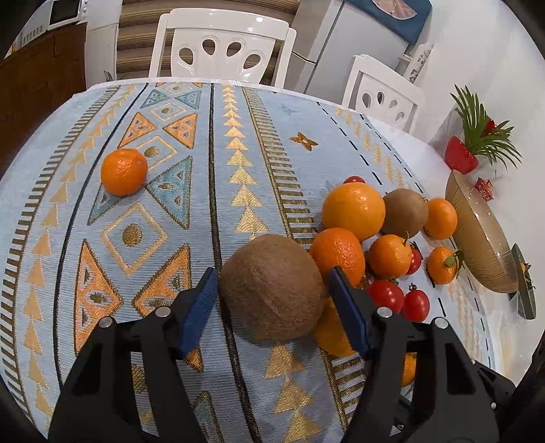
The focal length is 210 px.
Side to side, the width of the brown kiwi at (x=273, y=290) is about 5.2 cm.
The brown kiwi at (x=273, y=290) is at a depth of 9.4 cm.
